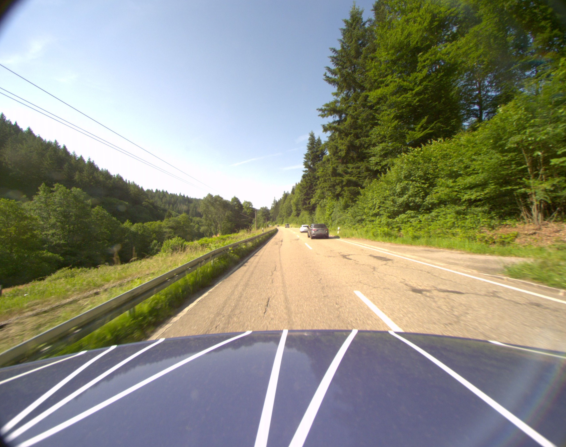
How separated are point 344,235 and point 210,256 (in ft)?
50.6

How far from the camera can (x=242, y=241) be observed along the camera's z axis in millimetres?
13405

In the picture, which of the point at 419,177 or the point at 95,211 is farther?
the point at 95,211

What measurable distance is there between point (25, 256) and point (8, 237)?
5712 mm

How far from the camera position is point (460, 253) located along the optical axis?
9.78 metres

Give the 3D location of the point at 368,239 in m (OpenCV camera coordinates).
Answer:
(7.51, 1.42, 17.84)

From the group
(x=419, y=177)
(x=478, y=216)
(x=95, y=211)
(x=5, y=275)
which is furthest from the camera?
(x=95, y=211)

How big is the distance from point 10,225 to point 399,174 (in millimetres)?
52006

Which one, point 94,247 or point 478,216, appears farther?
point 94,247

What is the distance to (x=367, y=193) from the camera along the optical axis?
2176cm

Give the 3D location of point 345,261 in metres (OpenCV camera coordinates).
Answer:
(2.76, 1.66, 8.94)

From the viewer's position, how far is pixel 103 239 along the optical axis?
6755 centimetres

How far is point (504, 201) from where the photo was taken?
1079 cm

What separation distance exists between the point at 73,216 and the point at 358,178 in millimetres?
80538

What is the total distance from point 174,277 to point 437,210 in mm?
16850

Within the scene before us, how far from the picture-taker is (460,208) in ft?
41.0

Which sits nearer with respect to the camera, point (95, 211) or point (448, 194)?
point (448, 194)

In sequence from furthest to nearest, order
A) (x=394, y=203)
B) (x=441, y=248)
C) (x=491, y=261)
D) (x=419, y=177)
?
(x=394, y=203) > (x=419, y=177) > (x=441, y=248) > (x=491, y=261)

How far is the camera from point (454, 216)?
1285 centimetres

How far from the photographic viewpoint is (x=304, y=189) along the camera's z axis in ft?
215

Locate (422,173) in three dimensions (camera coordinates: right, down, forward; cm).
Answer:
(1009, -360, 1474)

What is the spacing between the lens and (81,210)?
61.4m

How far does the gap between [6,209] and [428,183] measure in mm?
52194
